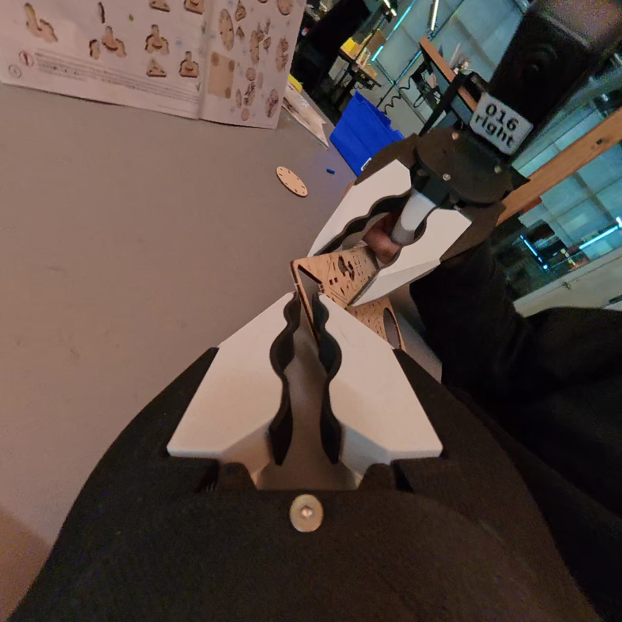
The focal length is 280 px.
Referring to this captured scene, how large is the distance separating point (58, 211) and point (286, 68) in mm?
412

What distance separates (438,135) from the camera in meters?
0.21

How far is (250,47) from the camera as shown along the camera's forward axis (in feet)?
1.14

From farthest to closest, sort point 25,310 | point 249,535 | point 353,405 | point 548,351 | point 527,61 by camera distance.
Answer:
point 548,351 → point 527,61 → point 25,310 → point 353,405 → point 249,535

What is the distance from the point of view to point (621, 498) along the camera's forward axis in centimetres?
20.4

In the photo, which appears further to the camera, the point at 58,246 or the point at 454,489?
the point at 58,246

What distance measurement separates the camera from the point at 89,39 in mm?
225

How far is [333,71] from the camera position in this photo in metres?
4.81

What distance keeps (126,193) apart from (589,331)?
0.47 metres

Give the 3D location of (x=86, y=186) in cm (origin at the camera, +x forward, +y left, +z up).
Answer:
(19.3, 15.1, 8.3)

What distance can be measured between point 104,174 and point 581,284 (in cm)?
438.4

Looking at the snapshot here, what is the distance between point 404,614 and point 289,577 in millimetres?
17

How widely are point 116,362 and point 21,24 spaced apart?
23.7cm

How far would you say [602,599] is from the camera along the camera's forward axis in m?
0.17

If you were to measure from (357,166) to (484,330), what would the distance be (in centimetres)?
47.2

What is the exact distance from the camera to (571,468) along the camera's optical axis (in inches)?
9.43

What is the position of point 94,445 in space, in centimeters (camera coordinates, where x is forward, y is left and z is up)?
(12.3, 9.5, -6.0)

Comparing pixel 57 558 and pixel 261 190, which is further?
pixel 261 190

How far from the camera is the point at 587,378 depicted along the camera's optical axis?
289mm

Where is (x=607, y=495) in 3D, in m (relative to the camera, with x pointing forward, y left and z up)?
(0.211, -0.228, -0.142)

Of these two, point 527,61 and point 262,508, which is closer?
point 262,508

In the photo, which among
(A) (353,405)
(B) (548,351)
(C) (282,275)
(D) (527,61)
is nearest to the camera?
(A) (353,405)

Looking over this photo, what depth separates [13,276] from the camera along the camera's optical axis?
0.456 feet
